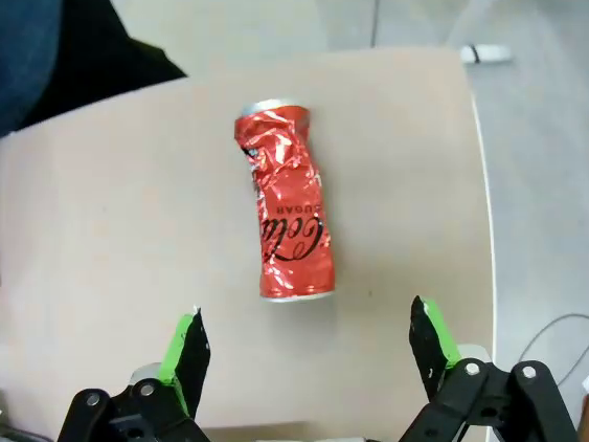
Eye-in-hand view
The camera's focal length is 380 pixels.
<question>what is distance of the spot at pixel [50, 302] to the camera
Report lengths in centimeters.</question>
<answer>around 30.5 cm</answer>
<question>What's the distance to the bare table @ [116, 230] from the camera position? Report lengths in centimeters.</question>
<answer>around 29.5 cm</answer>
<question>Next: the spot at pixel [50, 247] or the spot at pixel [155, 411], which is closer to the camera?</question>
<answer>the spot at pixel [155, 411]</answer>
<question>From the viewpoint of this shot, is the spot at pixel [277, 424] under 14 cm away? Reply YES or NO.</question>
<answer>NO</answer>
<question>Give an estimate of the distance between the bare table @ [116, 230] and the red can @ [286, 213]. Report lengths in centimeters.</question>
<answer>around 15.5 cm</answer>
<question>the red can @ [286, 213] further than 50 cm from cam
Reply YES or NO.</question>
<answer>NO</answer>
